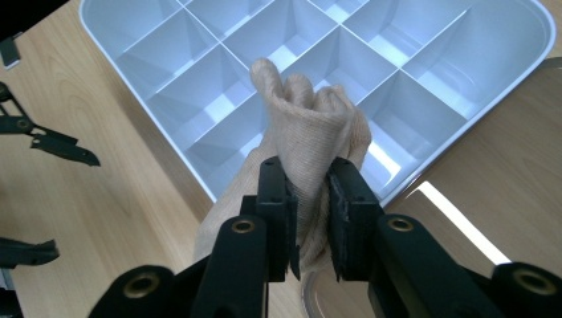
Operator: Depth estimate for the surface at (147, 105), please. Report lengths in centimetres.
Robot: 21.2 centimetres
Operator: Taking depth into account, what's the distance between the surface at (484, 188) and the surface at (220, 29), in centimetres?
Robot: 29.3 centimetres
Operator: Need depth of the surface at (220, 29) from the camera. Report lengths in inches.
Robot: 12.4 inches
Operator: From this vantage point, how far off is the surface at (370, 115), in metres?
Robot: 0.247 metres
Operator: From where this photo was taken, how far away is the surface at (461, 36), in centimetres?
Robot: 23.4 centimetres
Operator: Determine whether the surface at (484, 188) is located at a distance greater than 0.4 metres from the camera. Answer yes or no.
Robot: No
